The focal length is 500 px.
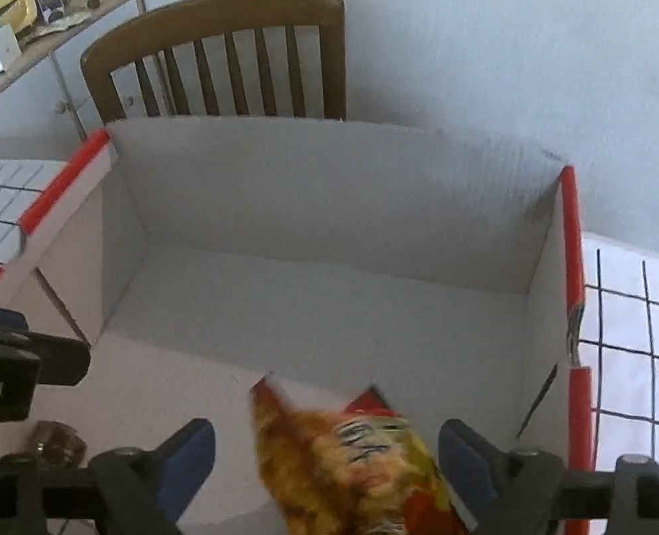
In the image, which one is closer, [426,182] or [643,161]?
[426,182]

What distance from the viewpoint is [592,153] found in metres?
0.976

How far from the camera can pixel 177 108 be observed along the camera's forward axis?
872 millimetres

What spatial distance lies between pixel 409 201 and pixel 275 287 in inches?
4.20

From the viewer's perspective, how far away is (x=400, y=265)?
318mm

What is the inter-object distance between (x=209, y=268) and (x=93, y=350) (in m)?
0.099

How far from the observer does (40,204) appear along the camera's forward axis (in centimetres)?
24.8

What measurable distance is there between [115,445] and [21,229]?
0.135 metres

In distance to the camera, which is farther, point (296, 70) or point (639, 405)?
point (296, 70)

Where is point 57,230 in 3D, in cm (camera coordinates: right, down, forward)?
(-15.8, -2.4, 26.0)

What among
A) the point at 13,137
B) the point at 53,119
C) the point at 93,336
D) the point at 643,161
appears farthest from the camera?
the point at 643,161

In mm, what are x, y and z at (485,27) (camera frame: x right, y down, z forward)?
(298, -471, 851)

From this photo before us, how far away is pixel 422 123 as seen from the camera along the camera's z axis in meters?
1.058

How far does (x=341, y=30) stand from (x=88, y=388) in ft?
2.393

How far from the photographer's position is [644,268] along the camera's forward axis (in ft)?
1.049

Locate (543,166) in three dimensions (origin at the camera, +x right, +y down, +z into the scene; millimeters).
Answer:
(110, -54, 238)

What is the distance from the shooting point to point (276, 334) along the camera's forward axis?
0.304m

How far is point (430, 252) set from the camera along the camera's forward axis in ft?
0.998

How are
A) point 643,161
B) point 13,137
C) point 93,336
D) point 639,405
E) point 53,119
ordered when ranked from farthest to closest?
point 643,161 > point 53,119 > point 13,137 > point 93,336 > point 639,405

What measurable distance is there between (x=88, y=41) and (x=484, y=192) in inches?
35.11

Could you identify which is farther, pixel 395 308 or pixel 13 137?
pixel 13 137

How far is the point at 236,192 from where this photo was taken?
309 millimetres

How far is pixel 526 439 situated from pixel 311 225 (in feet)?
0.594
